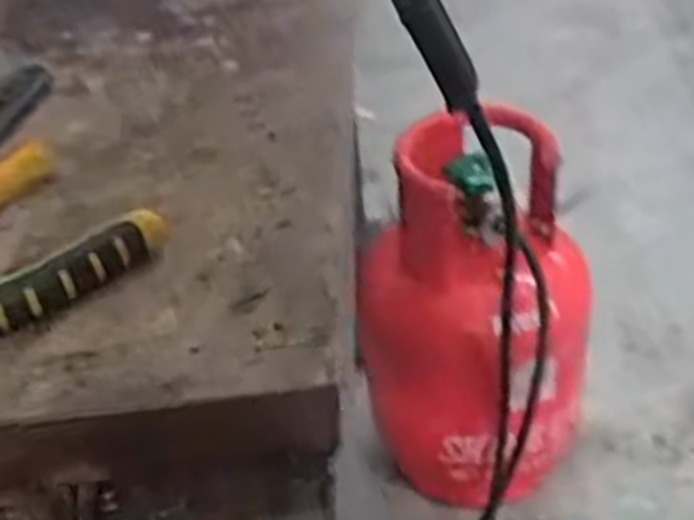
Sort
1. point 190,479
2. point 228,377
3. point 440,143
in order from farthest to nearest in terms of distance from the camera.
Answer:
point 440,143 > point 228,377 > point 190,479

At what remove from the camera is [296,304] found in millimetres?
348

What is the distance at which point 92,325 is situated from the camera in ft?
1.140

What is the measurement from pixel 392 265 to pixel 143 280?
0.894m

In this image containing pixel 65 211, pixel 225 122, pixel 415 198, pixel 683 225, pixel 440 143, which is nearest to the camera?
pixel 65 211

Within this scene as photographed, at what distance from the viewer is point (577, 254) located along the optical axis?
1140 millimetres

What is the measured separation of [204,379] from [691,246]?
133.0 cm

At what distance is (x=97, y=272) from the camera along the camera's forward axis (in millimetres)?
361

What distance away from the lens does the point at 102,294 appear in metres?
0.360

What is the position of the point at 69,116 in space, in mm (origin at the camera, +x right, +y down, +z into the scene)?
(-113, -59, 448)

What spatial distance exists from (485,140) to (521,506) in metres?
0.409

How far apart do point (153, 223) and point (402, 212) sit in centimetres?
86.7

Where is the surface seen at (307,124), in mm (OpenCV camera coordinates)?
(-15, -53, 429)

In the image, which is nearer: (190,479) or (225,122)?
(190,479)

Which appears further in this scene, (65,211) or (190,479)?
(65,211)

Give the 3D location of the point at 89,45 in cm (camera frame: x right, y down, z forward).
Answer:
(-11.8, -9.8, 49.9)

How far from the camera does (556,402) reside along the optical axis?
117.4 cm

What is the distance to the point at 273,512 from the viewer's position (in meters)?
0.287

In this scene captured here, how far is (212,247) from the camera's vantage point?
0.372 metres

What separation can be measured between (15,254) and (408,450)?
2.737ft

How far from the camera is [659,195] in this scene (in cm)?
162.2

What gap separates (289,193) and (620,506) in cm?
96.9

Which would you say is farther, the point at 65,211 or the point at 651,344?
the point at 651,344
